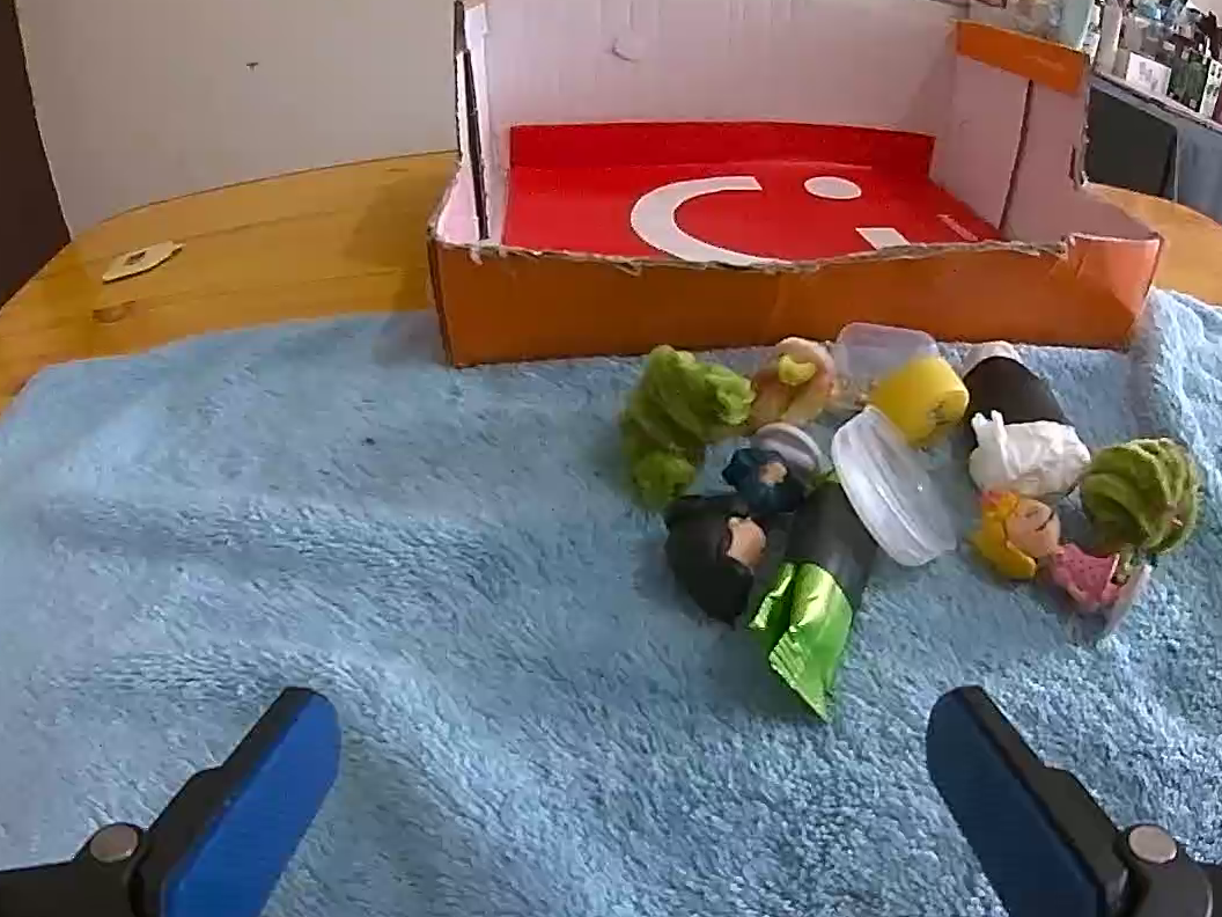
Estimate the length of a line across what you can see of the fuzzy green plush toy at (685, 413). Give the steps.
Actual size ≈ 3.8 cm
Endpoints: (643, 503), (709, 363)
Size in pixels = √((709 - 643)² + (503 - 363)²) = 155 px
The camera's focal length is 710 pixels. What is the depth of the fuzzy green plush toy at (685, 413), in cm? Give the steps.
Distance from the camera = focal length × actual size / size in pixels = 710 × 3.8 / 155 = 17.4 cm
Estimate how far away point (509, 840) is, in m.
0.116
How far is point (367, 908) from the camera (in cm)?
10.4
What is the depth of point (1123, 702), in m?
0.132
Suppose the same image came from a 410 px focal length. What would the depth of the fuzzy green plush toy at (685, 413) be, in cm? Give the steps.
Distance from the camera = focal length × actual size / size in pixels = 410 × 3.8 / 155 = 10.1 cm
